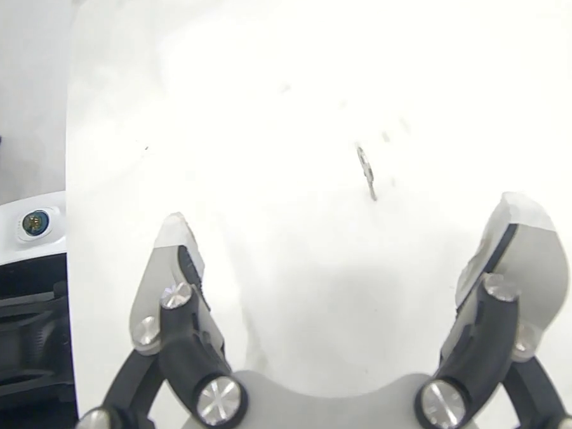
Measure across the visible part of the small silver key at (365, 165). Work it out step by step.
Physical size ≈ 3.4 cm
Edges: (359, 145), (376, 200)
Apparent size = √((376 − 359)² + (200 − 145)²) = 58 px
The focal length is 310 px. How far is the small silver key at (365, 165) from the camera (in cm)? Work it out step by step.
Distance = focal length × physical size ÷ apparent size = 310 × 3.4 ÷ 58 = 18.2 cm
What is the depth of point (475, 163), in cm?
16.5
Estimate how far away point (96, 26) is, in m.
0.25
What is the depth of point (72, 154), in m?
0.22
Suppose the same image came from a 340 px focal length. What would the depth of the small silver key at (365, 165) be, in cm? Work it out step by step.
Distance = focal length × physical size ÷ apparent size = 340 × 3.4 ÷ 58 = 19.9 cm
